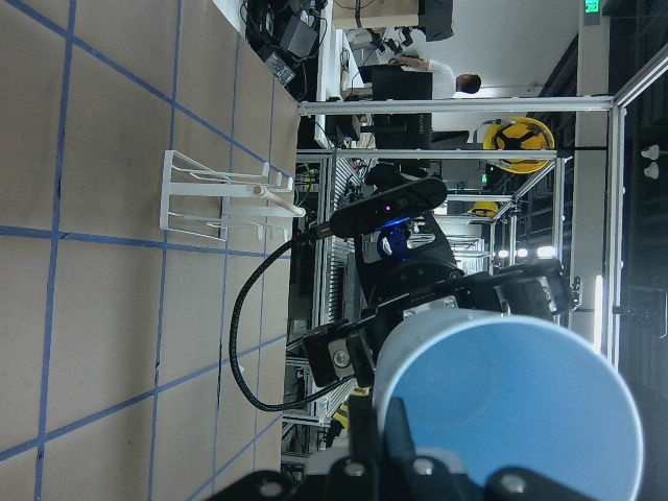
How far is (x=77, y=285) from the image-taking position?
610 mm

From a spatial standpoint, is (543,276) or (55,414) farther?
(55,414)

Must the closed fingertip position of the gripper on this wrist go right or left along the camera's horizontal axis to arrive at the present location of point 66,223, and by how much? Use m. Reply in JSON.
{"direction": "left", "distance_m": 0.341}

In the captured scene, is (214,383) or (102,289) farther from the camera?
(214,383)

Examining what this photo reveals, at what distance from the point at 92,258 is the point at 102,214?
61 mm

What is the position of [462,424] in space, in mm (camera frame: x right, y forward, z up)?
(56, 217, -77)

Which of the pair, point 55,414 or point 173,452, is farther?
point 173,452

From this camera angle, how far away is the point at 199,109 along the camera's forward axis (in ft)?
2.95

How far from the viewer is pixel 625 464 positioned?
15.8cm

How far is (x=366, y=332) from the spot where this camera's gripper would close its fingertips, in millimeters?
97

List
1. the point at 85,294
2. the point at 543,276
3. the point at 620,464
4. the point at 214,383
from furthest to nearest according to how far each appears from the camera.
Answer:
the point at 214,383
the point at 85,294
the point at 543,276
the point at 620,464

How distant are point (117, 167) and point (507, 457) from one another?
0.64 metres

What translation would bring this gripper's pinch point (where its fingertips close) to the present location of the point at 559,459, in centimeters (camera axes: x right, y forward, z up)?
(7.0, 1.8, -1.9)

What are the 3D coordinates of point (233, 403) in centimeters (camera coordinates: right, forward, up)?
(-23.8, 111.3, -34.7)

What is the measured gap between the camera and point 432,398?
220 mm

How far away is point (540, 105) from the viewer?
1.45 m

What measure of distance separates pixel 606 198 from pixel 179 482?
4.344 ft

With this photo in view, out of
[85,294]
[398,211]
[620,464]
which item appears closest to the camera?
[620,464]

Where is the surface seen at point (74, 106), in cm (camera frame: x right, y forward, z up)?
(-32.1, 59.1, 17.8)

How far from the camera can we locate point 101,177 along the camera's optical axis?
0.65 metres

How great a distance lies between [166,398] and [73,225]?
36.5 cm

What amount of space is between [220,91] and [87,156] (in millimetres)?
424

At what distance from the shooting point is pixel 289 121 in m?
1.43

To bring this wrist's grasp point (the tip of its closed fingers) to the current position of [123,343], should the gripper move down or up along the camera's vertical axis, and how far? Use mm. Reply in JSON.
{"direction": "down", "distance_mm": 76}

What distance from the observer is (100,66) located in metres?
0.63

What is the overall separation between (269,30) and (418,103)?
497 millimetres

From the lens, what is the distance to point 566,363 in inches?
6.89
